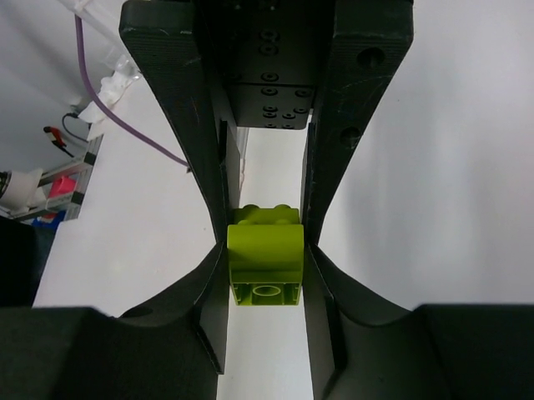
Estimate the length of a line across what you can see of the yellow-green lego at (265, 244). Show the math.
True span ≈ 4.6 cm
Edges: (265, 208), (265, 304)
Span in the image = 304 - 208 = 96 px
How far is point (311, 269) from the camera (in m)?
0.114
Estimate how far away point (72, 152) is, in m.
1.544
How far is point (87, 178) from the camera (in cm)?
81.3
